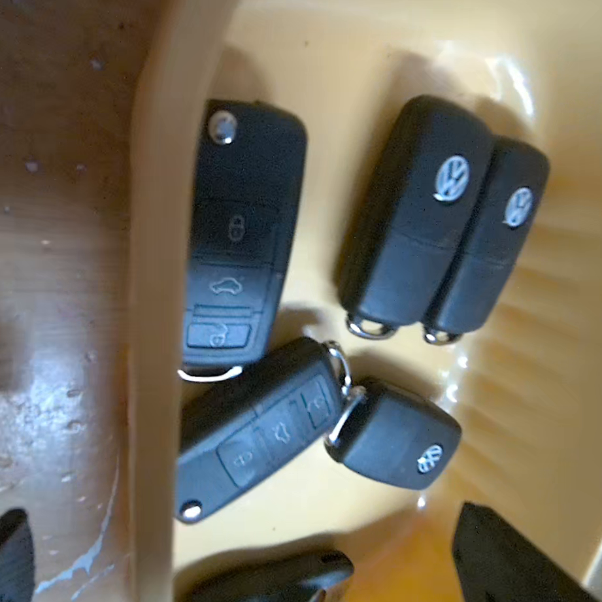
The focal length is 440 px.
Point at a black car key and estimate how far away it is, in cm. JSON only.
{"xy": [434, 159], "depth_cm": 12.6}
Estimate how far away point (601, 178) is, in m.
0.149
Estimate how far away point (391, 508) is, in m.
0.214
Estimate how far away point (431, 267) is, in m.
0.139
